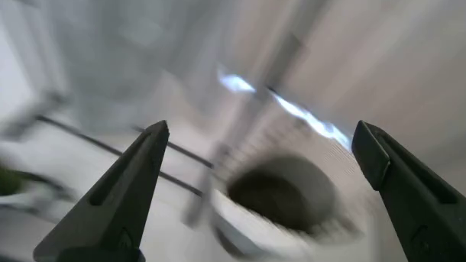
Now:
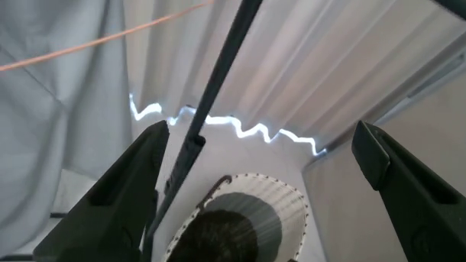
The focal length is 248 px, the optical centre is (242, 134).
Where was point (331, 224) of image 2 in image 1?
[392, 243]
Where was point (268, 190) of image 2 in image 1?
[333, 160]
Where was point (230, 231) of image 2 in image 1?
[280, 203]
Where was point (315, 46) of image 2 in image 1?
[416, 39]
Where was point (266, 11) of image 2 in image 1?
out of view
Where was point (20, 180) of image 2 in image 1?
[145, 50]
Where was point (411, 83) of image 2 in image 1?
out of view
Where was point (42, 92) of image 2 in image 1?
out of view
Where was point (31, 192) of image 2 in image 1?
[146, 71]
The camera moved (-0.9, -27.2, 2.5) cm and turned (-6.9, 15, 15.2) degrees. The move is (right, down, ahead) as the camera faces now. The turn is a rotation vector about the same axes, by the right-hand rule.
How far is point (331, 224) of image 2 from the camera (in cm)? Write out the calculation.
Same point in image 1: (392, 243)
Lens distortion: small
Corrected for the turn = (392, 243) rotated by (6.9, -15, -15.2) degrees = (327, 170)
Parallax in y = 170 - 224 = -54 px
Pixels from centre = 170 - 134 = 36 px
Depth = (focal length × move down - pixels from centre × move ahead) / parallax = (248 × (-27.2) - 36 × 2.5) / (-54) = (-6745.6 - 90) / (-54) = -6835.6 / (-54) = 126.6 cm
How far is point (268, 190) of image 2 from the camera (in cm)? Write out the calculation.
Same point in image 1: (333, 160)
Lens distortion: small
Corrected for the turn = (333, 160) rotated by (6.9, -15, -15.2) degrees = (264, 115)
Parallax in y = 115 - 190 = -75 px
Pixels from centre = 115 - 134 = -19 px
Depth = (focal length × move down - pixels from centre × move ahead) / parallax = (248 × (-27.2) - (-19) × 2.5) / (-75) = (-6745.6 - (-47.5)) / (-75) = -6698.1 / (-75) = 89.3 cm
